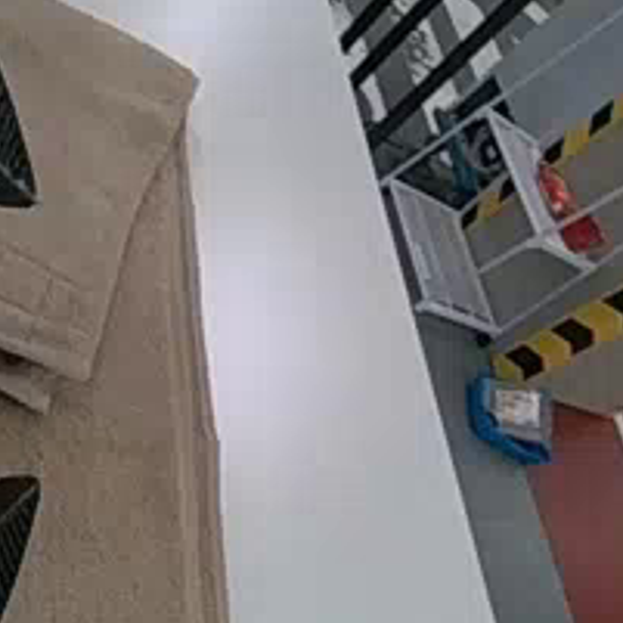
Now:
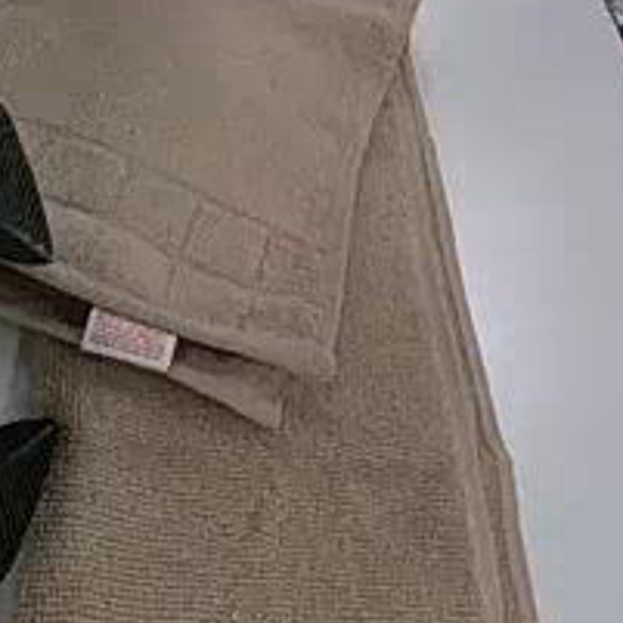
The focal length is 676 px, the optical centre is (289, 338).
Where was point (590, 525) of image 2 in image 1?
[270, 488]
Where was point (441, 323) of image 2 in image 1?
[178, 346]
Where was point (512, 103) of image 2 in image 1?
[262, 179]
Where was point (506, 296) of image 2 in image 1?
[233, 327]
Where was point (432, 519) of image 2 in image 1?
[153, 479]
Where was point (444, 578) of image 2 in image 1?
[157, 517]
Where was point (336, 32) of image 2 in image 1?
[121, 119]
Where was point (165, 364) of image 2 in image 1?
out of view
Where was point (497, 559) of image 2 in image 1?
[197, 507]
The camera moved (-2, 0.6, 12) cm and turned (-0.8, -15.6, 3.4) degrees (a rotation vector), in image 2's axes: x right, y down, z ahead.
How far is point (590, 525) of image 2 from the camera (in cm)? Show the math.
Match in image 1: (270, 488)
Lens distortion: small
Corrected for the turn = (270, 488) rotated by (0.8, 15.6, -3.4) degrees = (466, 478)
Shift in x = 466 - 590 = -124 px
Pixels from centre = 466 - 289 = 177 px
Depth = (focal length · move right - pixels from centre · move ahead) / shift = (676 · (-2) - 177 · 12) / (-124) = (-1352 - 2124) / (-124) = -3476 / (-124) = 28.0 cm
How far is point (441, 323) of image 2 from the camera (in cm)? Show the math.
Match in image 1: (178, 346)
Lens distortion: small
Corrected for the turn = (178, 346) rotated by (0.8, 15.6, -3.4) degrees = (364, 338)
Shift in x = 364 - 441 = -77 px
Pixels from centre = 364 - 289 = 75 px
Depth = (focal length · move right - pixels from centre · move ahead) / shift = (676 · (-2) - 75 · 12) / (-77) = (-1352 - 900) / (-77) = -2252 / (-77) = 29.2 cm
